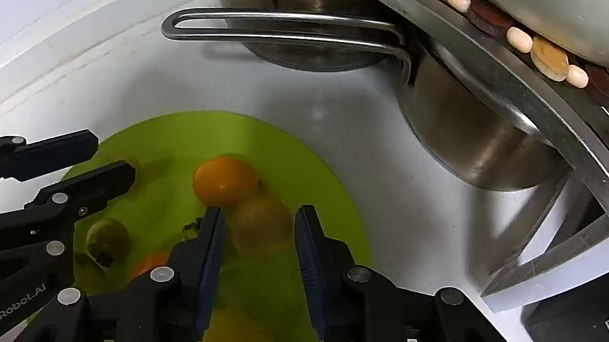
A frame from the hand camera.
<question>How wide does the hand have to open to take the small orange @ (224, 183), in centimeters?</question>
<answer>My estimate is 3.5 cm.</answer>
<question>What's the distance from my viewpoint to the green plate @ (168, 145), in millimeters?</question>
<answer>Looks like 213 mm.</answer>
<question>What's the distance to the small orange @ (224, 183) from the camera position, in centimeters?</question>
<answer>16.9 cm or so.</answer>
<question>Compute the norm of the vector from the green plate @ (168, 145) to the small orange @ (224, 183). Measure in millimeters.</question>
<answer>approx 65 mm</answer>
